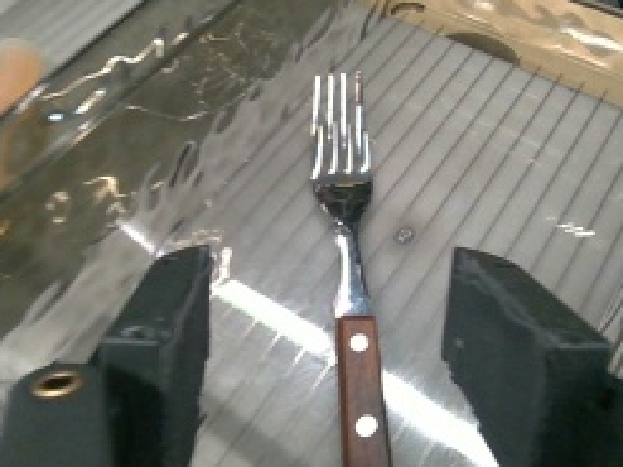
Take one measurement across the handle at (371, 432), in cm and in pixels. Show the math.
Physical size ≈ 1.4 cm
Edges: (342, 436), (387, 431)
Size in pixels = sqrt((387 - 342)^2 + (436 - 431)^2) = 45 px
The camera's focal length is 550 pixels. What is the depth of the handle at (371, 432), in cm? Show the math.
Distance = focal length * physical size / size in pixels = 550 * 1.4 / 45 = 17.1 cm
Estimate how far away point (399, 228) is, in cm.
21.6
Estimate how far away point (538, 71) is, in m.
0.26
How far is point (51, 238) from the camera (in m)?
0.18
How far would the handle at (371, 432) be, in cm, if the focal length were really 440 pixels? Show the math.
Distance = focal length * physical size / size in pixels = 440 * 1.4 / 45 = 13.7 cm
